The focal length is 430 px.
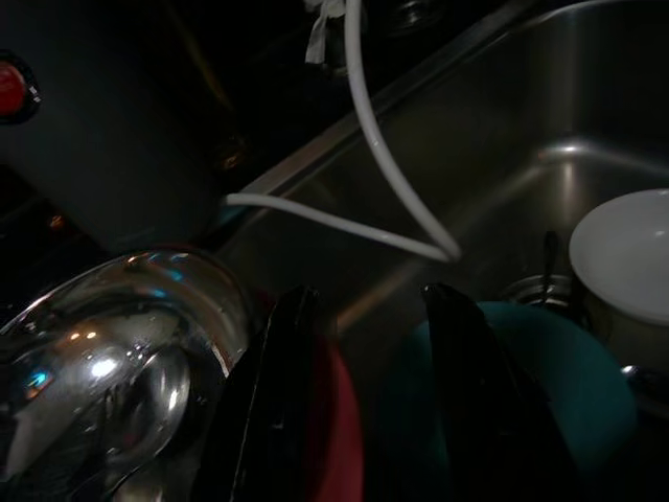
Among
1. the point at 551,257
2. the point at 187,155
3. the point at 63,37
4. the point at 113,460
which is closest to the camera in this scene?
the point at 113,460

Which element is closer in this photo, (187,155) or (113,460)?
(113,460)

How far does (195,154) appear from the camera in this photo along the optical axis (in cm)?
32.6

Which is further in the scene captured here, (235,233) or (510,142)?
(510,142)

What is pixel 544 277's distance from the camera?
45.4cm

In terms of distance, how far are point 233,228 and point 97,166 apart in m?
0.118

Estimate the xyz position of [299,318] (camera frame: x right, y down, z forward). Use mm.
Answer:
(-8, 15, 90)

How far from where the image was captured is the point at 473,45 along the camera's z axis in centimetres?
42.4

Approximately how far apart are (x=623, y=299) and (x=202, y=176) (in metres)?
0.391

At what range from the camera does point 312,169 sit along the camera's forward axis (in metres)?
0.389

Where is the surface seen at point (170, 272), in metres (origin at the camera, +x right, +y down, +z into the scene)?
(-0.081, 0.012, 0.205)

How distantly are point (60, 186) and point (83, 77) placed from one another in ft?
0.256

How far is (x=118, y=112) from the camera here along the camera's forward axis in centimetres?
26.9

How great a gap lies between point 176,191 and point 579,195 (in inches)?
17.20

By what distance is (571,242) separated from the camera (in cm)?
42.4

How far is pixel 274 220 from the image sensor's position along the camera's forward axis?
1.245ft

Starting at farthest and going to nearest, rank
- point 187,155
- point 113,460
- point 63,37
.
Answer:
point 187,155
point 63,37
point 113,460

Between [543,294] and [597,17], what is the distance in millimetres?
291

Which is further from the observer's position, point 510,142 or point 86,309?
point 510,142

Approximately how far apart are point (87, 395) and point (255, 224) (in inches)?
8.11

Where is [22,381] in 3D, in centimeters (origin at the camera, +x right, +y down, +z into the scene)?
(-14.1, 6.0, 18.9)

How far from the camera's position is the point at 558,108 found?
0.488 meters

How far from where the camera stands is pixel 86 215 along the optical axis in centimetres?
30.5
